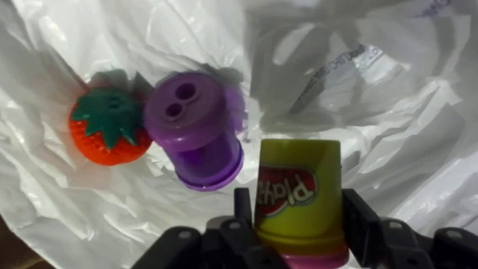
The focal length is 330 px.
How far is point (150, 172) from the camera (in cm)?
25.5
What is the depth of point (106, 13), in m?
0.149
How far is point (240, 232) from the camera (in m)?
0.121
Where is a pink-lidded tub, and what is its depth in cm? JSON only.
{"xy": [299, 204], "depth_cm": 13.6}
